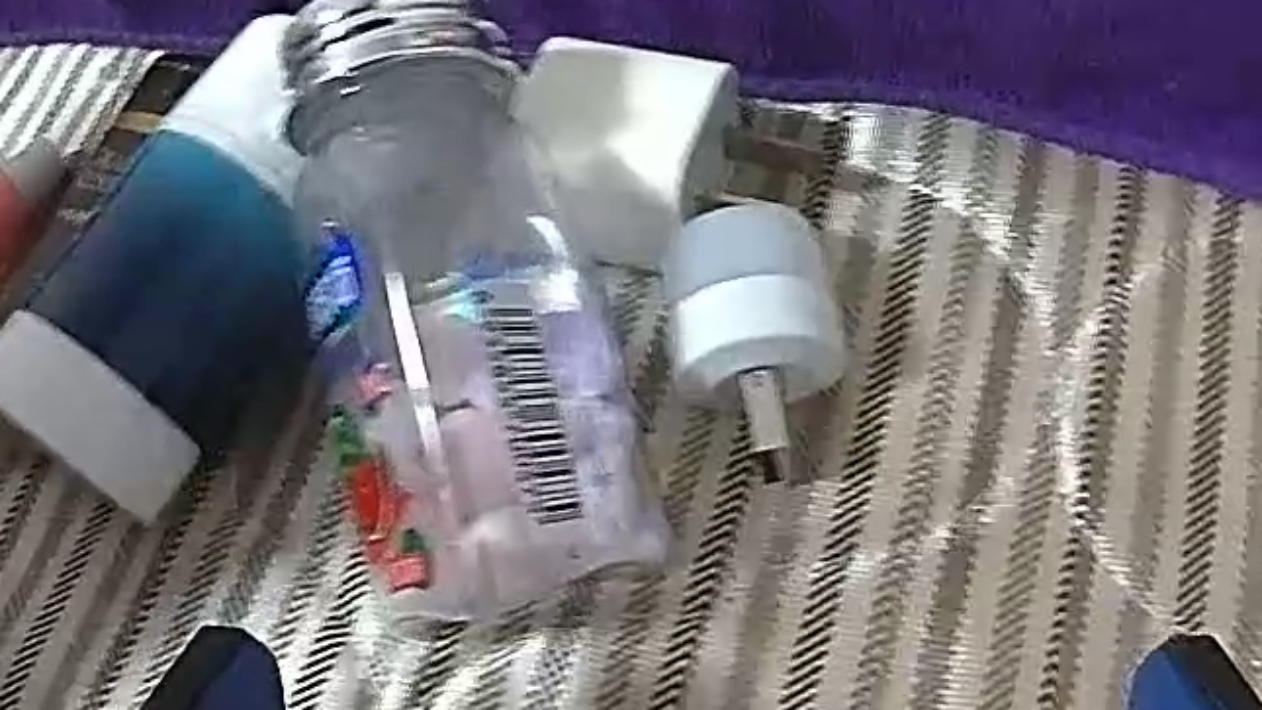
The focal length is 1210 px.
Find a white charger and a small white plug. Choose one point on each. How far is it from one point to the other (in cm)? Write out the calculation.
White charger: pixel (623, 145), depth ≈ 17.1 cm
Small white plug: pixel (752, 311), depth ≈ 15.5 cm
Difference across the image ≈ 3.0 cm
Depth difference = 17.1 - 15.5 = 1.6 cm
Distance = √(difference across the image² + depth difference²) = √(3.0² + 1.6²) = 3.4 cm
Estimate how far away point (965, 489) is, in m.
0.159
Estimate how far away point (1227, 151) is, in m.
0.173
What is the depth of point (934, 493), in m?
0.160
